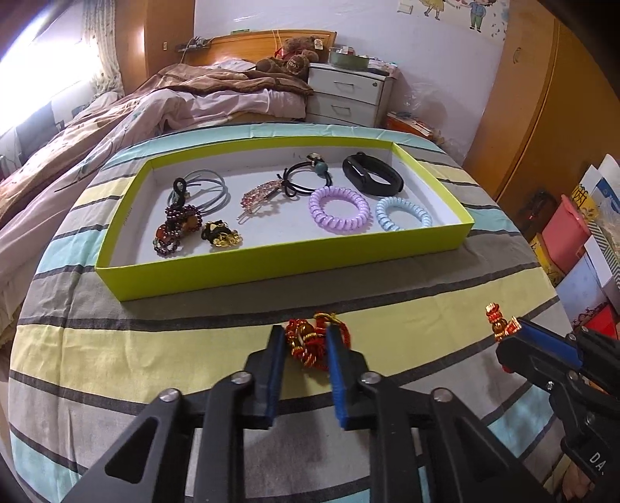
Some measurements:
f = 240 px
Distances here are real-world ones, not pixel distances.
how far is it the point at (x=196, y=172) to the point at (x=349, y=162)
About 15.7cm
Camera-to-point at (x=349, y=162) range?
About 21.9cm
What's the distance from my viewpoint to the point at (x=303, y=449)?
About 9.1cm
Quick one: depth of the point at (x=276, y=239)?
About 16.7cm
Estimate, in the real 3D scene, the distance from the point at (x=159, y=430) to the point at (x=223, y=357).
About 6.7cm
